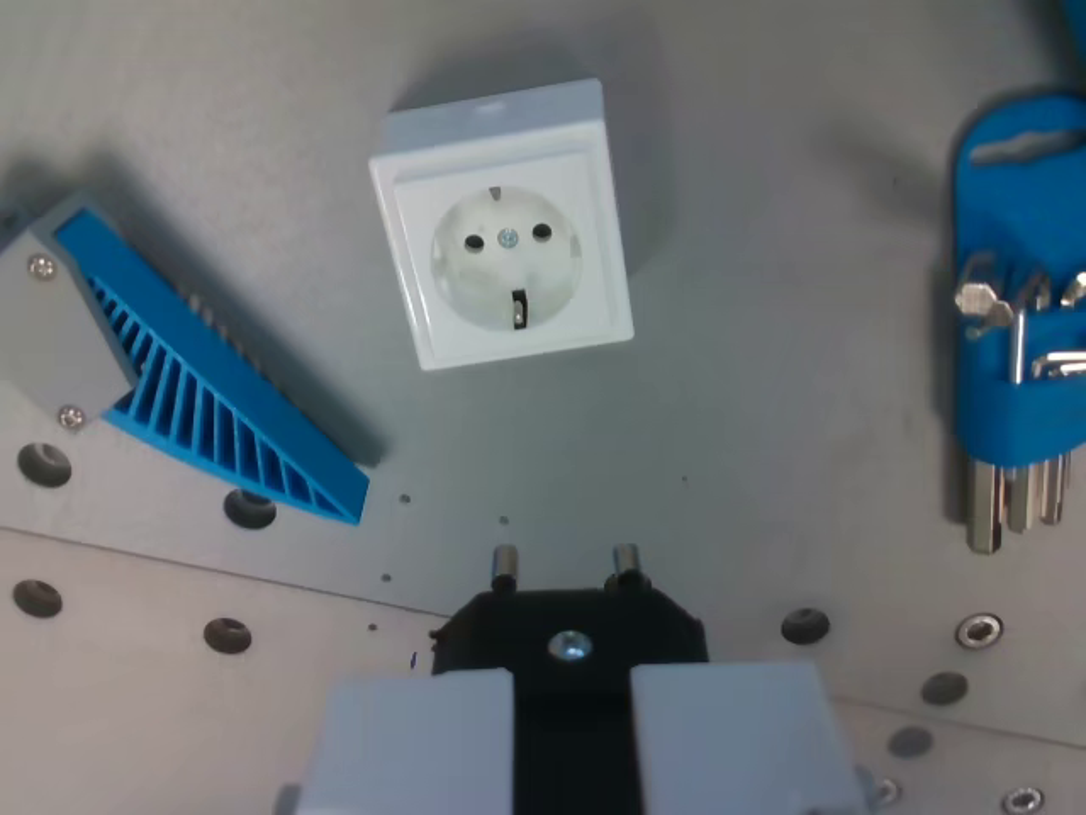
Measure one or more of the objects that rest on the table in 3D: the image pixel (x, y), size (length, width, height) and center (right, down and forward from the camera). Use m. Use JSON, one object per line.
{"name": "white power socket", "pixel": [499, 213], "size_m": [0.061, 0.058, 0.053], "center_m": [-0.009, -0.052, 0.283]}
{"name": "blue plastic bracket", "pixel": [195, 399], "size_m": [0.116, 0.034, 0.033], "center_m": [-0.106, -0.007, 0.318]}

